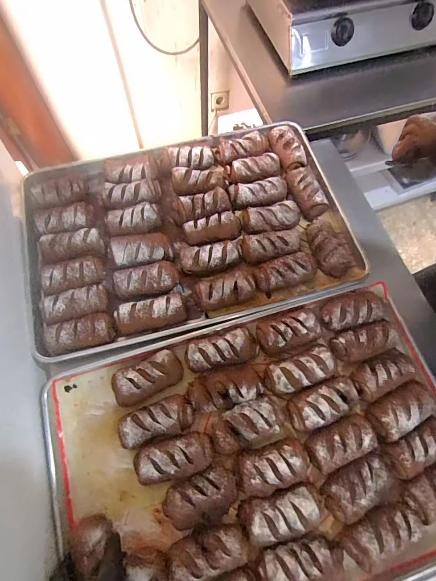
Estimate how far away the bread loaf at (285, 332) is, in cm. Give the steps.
Edges: (258, 343), (318, 320)
True size ≈ 10.8 cm
Size in pixels = sqrt((318 - 258)^2 + (343 - 320)^2) = 64 px
Focal length ≈ 330 px
Distance from the camera = focal length * true size / size in pixels = 330 * 10.8 / 64 = 55.7 cm
